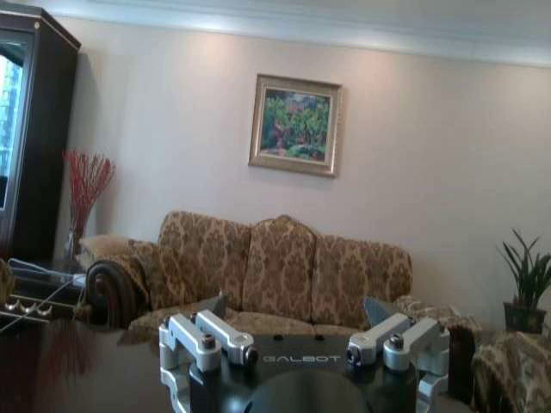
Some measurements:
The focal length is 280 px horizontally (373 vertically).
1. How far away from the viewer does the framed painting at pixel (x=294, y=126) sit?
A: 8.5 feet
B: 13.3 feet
A
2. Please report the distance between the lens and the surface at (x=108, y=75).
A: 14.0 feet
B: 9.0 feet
B
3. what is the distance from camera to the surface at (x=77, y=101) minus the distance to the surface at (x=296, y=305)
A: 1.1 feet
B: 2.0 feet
B
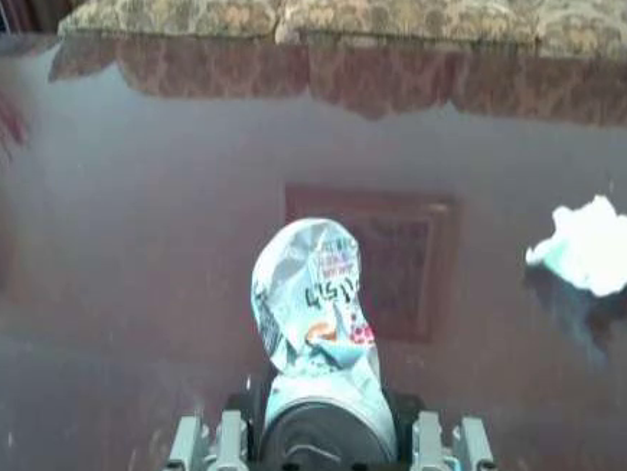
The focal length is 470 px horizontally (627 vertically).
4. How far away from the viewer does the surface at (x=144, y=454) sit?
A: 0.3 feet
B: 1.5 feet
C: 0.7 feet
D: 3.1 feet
C
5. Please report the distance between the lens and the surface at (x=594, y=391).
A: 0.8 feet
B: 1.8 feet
A
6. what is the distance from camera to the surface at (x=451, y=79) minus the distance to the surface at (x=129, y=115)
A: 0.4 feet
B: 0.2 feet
A
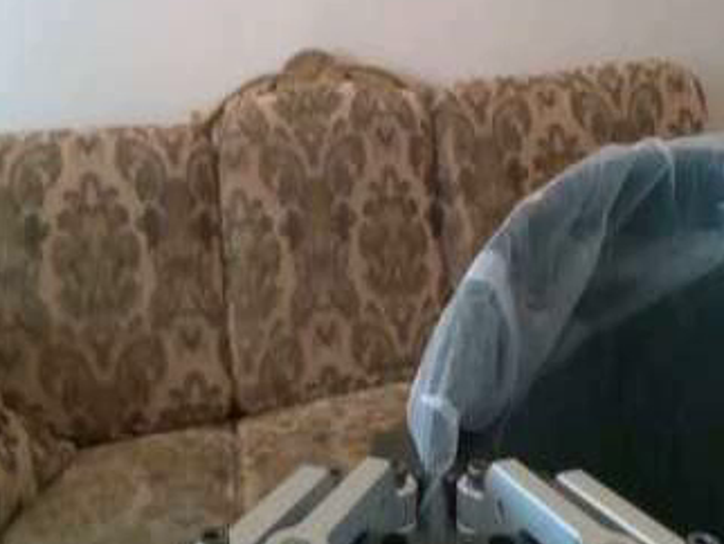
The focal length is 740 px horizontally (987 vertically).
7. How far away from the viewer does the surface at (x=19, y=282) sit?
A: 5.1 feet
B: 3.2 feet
A
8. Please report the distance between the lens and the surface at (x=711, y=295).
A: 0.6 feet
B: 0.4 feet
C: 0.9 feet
C
